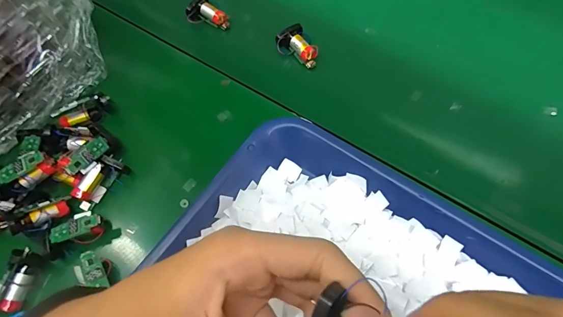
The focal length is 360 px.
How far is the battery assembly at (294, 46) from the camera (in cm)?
40.2
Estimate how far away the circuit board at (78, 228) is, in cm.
31.1
